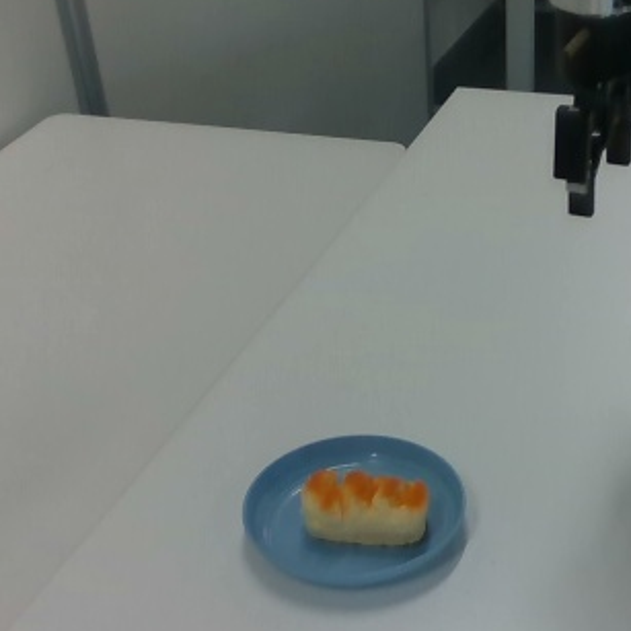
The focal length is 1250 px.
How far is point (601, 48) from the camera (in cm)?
96.3
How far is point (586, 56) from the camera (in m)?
0.971
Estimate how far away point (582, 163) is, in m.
0.990
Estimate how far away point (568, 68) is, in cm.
99.0
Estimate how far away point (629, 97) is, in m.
1.031
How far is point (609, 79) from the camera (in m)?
0.979
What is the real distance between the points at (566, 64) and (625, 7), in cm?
6.9
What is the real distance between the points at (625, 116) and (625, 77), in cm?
9.0
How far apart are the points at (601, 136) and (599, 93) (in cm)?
3.6
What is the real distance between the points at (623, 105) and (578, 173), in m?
0.107
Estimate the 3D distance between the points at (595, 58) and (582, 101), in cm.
3.7
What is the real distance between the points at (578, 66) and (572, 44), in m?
0.018
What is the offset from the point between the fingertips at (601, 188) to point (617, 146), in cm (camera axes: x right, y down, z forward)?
1.8, -3.9, 1.7
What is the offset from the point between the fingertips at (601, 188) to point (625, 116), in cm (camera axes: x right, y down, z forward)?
1.8, -5.9, -1.4
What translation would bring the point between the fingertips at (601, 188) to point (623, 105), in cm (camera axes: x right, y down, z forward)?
1.5, -6.5, -2.1
